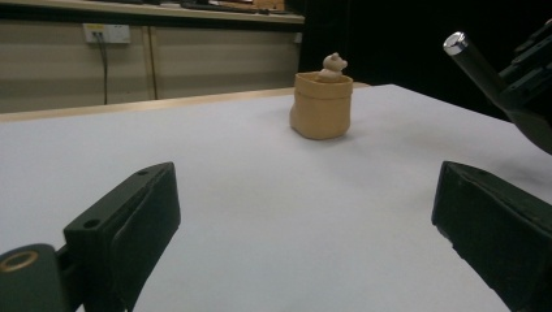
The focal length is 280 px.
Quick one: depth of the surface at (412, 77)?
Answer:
1113 mm
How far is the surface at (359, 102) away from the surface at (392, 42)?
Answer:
785 mm
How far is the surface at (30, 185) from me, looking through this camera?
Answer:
245 mm
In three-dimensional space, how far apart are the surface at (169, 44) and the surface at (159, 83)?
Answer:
203 mm
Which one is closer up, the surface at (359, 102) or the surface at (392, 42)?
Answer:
the surface at (359, 102)
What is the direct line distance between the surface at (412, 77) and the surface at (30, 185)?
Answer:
1197 mm
